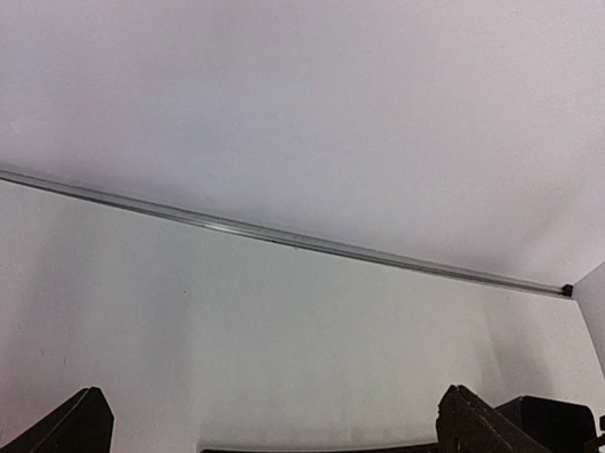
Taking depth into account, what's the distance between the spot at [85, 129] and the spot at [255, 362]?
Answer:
28.3 centimeters
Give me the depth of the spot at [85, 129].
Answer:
33.9 centimeters
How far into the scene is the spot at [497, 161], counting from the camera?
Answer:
41.6 centimeters
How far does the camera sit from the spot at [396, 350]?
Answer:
41.7 centimeters
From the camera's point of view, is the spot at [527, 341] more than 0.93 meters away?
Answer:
No
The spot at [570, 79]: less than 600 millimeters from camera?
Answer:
Yes
